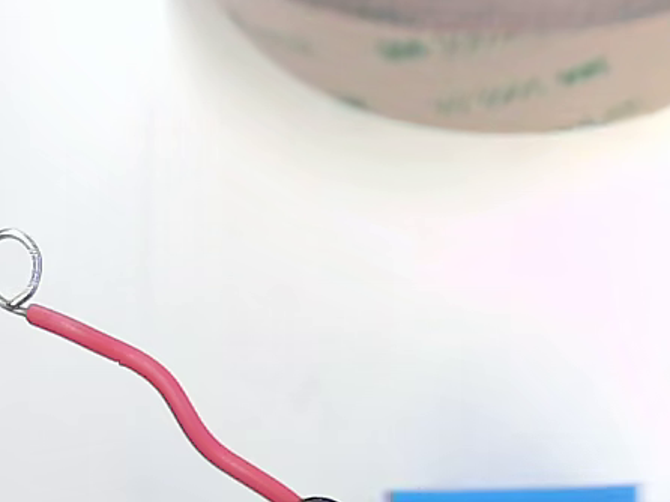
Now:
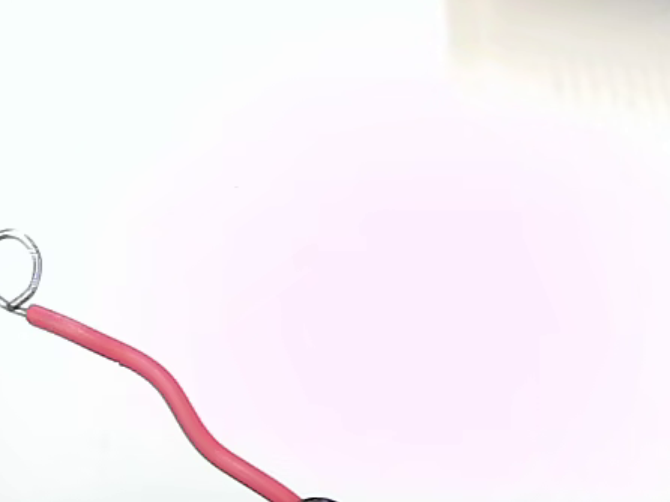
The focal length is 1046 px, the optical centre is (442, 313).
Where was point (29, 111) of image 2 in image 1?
out of view
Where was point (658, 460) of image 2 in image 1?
out of view
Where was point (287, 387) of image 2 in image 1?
out of view
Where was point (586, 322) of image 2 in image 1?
out of view
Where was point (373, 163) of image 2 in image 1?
out of view
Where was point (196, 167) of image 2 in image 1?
out of view
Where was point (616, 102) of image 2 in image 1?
out of view
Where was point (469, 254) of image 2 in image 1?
out of view
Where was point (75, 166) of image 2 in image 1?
out of view
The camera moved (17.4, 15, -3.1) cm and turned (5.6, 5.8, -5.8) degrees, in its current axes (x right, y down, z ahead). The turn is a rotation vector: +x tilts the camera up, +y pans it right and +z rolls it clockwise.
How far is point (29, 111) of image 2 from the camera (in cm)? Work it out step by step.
Match in image 1: out of view, so can't triangulate
Estimated depth ≈ 27.6 cm
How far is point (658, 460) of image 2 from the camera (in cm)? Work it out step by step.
Match in image 1: out of view, so can't triangulate
Estimated depth ≈ 24.7 cm
